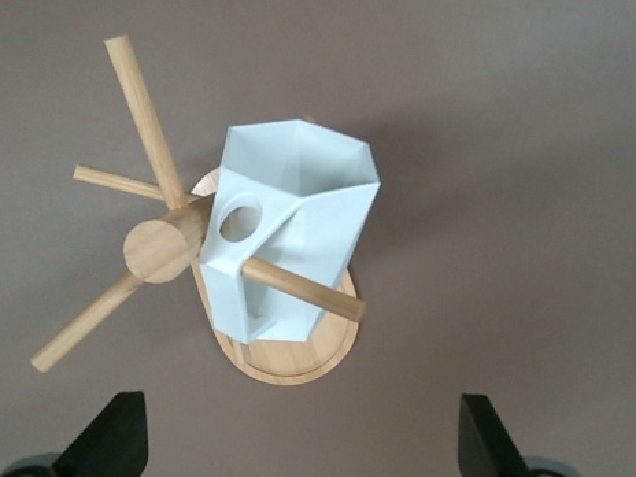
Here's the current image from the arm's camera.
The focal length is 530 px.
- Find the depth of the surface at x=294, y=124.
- Around 29.5 centimeters
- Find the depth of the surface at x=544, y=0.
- Around 47.1 centimeters
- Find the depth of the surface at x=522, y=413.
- Around 53.3 centimeters
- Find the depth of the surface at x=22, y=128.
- Around 47.9 centimeters
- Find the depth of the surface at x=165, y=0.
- Around 46.5 centimeters
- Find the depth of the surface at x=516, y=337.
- Around 52.0 centimeters
